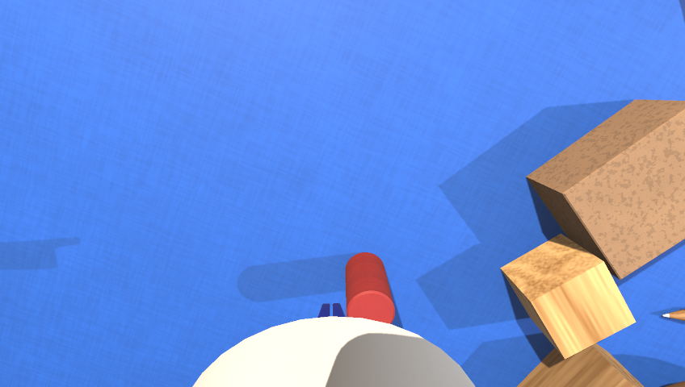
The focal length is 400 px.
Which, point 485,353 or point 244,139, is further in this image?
point 485,353

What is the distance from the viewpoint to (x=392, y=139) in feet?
0.911

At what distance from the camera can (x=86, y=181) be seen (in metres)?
0.284

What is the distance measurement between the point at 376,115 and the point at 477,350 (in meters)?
0.201

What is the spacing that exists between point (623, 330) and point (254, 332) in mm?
288

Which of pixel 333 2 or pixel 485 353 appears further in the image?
pixel 485 353

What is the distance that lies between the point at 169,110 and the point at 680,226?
330 mm

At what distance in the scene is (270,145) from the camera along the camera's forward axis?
0.278m

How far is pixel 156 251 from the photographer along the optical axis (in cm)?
29.7

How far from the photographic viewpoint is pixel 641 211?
0.240 meters

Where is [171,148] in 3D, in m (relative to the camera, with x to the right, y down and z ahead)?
(-0.118, -0.031, 0.279)

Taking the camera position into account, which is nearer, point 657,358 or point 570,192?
point 570,192

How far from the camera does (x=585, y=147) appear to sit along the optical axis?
0.263 m

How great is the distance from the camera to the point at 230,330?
12.36 inches

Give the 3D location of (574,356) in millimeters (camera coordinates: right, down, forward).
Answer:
(172, 121, 299)

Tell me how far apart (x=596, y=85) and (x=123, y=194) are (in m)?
0.334

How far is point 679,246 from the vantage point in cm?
29.9
